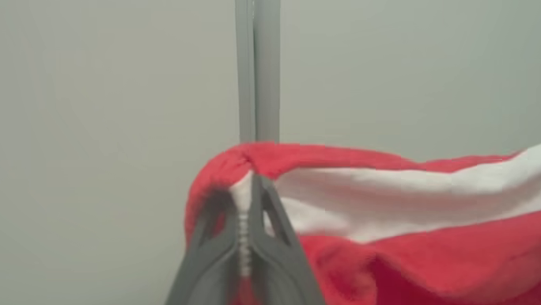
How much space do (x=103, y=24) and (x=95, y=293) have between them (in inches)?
14.14

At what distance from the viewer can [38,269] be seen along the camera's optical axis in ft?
1.552

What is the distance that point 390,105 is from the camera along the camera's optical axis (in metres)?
0.693

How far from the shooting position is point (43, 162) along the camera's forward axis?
17.67 inches

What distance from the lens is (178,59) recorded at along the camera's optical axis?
20.28 inches

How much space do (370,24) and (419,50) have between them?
0.110 m

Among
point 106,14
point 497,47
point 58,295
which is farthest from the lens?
point 497,47

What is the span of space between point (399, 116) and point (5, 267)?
0.645m

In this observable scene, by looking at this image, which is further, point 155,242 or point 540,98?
point 540,98

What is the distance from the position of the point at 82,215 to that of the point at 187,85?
0.222 m

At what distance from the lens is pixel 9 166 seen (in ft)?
1.408

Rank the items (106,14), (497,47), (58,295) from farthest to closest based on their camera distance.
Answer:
1. (497,47)
2. (58,295)
3. (106,14)

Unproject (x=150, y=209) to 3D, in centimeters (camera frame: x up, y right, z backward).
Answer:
(-8.1, -17.1, -54.4)

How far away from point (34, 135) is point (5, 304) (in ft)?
0.718

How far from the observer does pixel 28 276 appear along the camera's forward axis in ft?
1.536

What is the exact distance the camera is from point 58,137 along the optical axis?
1.483 ft

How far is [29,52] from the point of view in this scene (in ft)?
1.360

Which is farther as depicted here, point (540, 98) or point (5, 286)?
point (540, 98)

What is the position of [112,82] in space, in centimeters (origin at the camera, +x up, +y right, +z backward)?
(8.7, -19.7, -47.4)

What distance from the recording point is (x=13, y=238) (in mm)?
448

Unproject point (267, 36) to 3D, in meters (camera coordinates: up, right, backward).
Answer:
(0.174, -0.005, -0.588)

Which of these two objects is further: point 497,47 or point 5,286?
point 497,47

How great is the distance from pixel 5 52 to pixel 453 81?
718 mm
